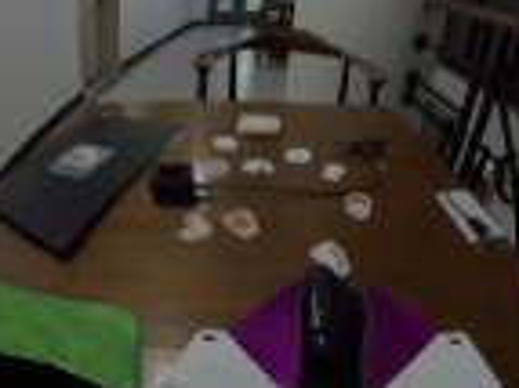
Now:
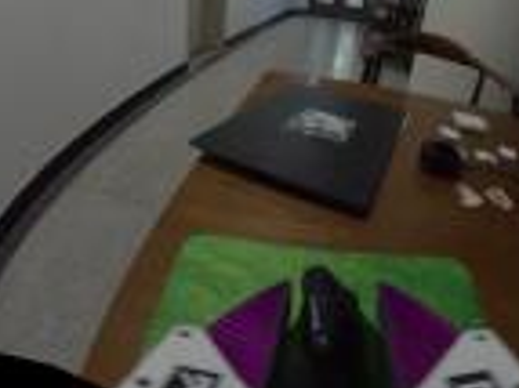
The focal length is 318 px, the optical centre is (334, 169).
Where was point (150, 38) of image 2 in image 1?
[44, 73]
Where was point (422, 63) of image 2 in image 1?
[295, 60]
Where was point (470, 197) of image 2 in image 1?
[196, 227]
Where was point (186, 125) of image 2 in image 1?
hidden
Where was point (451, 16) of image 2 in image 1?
[318, 7]
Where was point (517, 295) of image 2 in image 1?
hidden
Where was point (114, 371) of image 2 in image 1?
out of view
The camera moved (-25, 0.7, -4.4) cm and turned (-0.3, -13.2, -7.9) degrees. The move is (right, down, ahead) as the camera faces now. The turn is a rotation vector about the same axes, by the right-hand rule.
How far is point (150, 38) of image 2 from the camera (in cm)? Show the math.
Same point in image 1: (44, 73)
Lens distortion: too large to triangulate
Depth ≈ 189.5 cm
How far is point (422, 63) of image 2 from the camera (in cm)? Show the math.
Same point in image 1: (295, 60)
Lens distortion: too large to triangulate
Depth ≈ 176.0 cm
